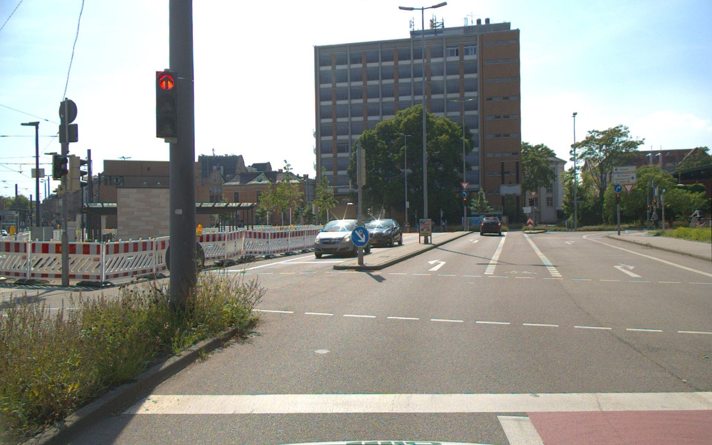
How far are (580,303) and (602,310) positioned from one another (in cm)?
79

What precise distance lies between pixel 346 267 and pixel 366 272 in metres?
1.25

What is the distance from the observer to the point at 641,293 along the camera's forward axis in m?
12.3

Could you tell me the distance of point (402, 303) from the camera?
428 inches

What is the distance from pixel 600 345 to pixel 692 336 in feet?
5.04

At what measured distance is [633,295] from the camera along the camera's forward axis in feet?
39.5

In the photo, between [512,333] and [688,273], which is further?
[688,273]

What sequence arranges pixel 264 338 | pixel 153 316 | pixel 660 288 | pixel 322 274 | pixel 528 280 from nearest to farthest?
pixel 153 316
pixel 264 338
pixel 660 288
pixel 528 280
pixel 322 274

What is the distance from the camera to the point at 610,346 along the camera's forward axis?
7.33m

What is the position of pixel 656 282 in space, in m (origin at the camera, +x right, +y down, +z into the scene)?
(7.14, 1.47, 14.51)

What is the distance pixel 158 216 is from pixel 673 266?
64.3 feet

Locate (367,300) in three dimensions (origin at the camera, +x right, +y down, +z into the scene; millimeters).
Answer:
(100, 1466, 11240)

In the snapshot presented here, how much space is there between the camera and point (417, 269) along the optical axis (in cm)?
1806

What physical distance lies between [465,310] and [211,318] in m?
4.52

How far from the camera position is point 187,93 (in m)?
7.86

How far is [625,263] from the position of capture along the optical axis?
2034cm

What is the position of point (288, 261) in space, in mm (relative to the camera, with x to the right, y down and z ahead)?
(-2720, 1516, 22137)

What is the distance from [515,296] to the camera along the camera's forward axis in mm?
11844

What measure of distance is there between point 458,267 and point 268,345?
11970 millimetres

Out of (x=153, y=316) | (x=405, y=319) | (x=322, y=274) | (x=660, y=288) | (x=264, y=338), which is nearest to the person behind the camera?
(x=153, y=316)

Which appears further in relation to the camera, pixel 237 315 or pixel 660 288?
pixel 660 288

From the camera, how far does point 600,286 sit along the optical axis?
44.8 feet
